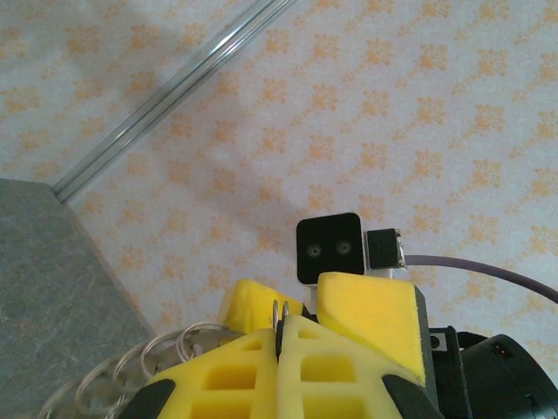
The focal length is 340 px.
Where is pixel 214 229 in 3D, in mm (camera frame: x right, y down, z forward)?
(-116, 37, 668)

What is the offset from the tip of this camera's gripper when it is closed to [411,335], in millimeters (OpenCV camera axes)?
(39, 2, 8)

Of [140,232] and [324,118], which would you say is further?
[140,232]

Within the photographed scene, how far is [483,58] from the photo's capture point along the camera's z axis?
0.581 m

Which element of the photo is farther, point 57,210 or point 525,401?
point 57,210

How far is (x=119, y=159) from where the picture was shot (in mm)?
702

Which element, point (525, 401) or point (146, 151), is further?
point (146, 151)

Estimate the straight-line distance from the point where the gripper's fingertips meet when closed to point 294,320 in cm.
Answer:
0.7

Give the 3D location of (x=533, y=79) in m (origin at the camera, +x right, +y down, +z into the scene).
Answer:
(0.430, -0.217, 0.565)

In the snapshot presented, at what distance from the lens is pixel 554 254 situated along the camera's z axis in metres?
0.558

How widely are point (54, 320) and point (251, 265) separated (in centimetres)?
32.3

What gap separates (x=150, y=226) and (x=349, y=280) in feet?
2.121

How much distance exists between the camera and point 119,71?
22.12 inches

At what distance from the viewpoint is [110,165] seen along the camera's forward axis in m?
0.701

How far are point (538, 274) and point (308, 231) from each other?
55.2 centimetres

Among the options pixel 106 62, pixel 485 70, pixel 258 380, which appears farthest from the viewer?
pixel 485 70

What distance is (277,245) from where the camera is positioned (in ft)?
2.119

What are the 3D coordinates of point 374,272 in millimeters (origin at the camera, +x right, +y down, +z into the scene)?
(55, 35, 190)

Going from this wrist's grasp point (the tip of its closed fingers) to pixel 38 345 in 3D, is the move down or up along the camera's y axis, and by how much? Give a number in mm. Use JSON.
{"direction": "down", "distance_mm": 141}

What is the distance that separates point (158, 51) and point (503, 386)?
2.056ft

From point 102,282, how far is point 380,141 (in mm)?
567

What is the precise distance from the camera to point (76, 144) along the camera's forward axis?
640mm

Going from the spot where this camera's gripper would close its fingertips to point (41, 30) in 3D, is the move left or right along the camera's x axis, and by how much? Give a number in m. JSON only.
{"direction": "left", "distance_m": 0.295}

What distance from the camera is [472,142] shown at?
0.584 metres

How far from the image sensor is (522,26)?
1.868 ft

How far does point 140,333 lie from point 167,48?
0.506 m

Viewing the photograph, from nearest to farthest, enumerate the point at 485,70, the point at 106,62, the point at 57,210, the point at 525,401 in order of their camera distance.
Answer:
the point at 525,401
the point at 106,62
the point at 485,70
the point at 57,210
